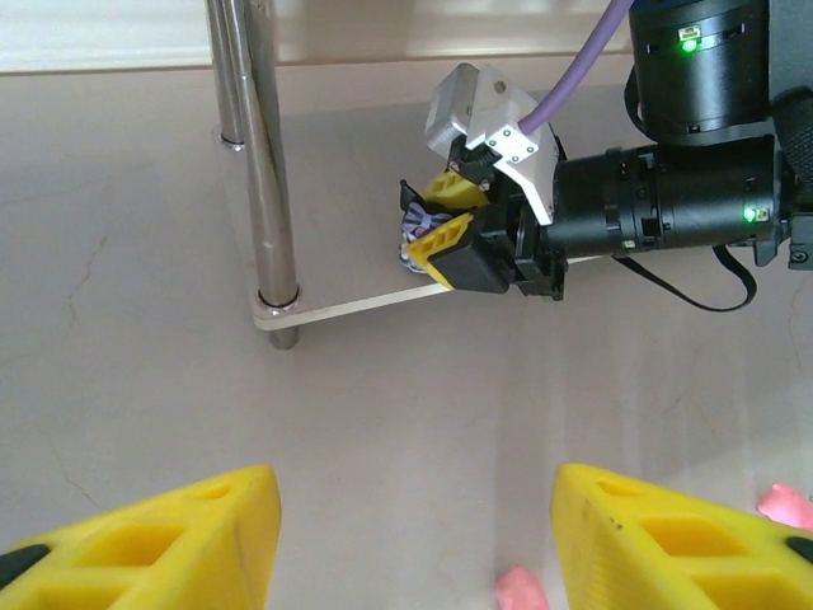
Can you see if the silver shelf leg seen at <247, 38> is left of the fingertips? yes
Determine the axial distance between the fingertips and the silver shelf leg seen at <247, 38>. About 14 cm along the axis.
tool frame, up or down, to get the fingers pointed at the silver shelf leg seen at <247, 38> Shift up.
